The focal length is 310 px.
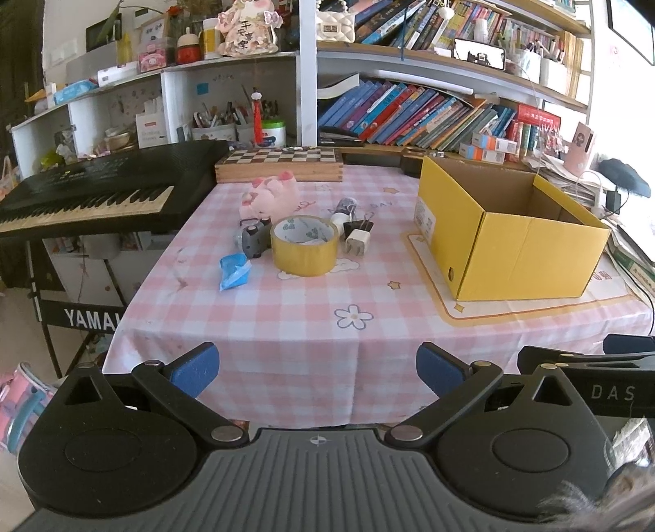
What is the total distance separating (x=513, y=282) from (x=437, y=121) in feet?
2.133

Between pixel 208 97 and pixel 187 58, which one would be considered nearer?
pixel 187 58

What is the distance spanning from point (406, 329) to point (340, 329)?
6.8cm

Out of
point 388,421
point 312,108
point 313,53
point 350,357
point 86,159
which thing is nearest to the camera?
point 350,357

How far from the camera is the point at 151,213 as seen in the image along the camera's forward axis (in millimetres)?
520

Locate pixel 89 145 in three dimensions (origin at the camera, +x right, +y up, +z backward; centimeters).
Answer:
(-82.0, 46.2, -81.1)

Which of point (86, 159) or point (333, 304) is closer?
point (333, 304)

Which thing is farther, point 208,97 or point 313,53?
point 208,97

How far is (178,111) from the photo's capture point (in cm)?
78.8

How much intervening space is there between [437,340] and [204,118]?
911mm

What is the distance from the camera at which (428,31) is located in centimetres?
61.1

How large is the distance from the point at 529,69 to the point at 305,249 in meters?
0.851

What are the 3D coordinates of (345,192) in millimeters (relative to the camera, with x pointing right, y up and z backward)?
(60, 162, -605)

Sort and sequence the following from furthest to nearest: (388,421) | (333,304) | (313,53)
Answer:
(313,53), (388,421), (333,304)

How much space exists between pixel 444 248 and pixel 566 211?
243mm

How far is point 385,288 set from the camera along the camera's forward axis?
358 mm

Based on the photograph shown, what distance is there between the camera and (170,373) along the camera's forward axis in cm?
9.5

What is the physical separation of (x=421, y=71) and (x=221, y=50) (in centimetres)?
57.4

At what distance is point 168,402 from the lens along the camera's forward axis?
0.069 metres

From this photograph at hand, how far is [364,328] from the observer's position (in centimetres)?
30.6

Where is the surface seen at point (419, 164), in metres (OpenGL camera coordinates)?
(0.252, 0.263, -0.681)

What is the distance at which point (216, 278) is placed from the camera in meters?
0.372

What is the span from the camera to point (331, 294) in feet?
1.147
